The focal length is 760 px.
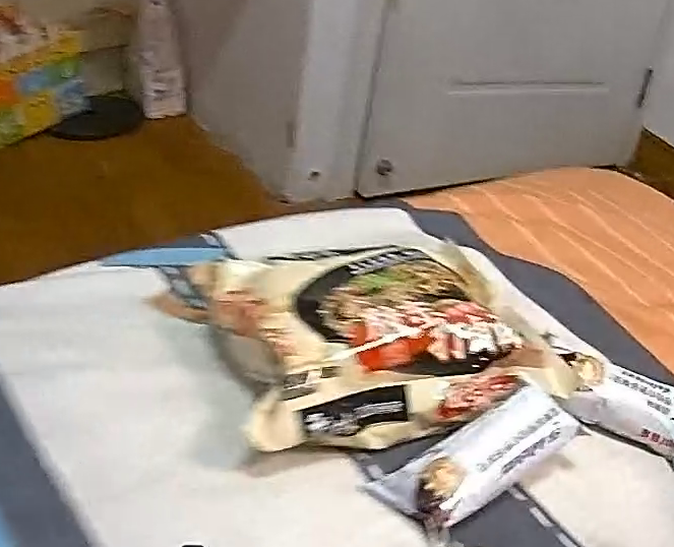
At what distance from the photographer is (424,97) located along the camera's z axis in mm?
1418

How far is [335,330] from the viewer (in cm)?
35.0

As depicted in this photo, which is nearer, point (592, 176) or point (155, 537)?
point (155, 537)

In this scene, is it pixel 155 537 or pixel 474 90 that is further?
pixel 474 90

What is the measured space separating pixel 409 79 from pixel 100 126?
2.207ft

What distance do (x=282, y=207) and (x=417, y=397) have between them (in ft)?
3.575

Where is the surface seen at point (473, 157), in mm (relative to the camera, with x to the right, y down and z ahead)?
(283, -248, 1568)

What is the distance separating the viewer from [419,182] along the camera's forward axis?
1.535 meters

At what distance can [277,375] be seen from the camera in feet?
1.116

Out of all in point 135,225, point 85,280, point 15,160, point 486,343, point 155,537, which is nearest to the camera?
point 155,537

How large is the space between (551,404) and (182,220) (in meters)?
1.083

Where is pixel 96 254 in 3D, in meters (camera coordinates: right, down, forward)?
(-0.401, -0.039, 1.232)

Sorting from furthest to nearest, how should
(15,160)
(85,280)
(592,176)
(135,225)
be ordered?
(15,160)
(135,225)
(592,176)
(85,280)

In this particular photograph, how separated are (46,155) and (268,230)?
113.6 cm

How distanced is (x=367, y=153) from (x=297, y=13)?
306 mm

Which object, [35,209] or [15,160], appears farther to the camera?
[15,160]

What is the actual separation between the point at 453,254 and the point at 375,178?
3.358 ft

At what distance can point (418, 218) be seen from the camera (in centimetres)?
54.6

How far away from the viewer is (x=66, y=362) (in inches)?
15.13

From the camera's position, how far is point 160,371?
387 millimetres

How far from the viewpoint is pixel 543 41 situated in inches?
58.27

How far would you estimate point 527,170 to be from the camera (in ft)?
5.488

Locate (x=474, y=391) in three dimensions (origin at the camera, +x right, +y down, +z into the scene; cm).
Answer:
(6.7, 5.6, 36.1)
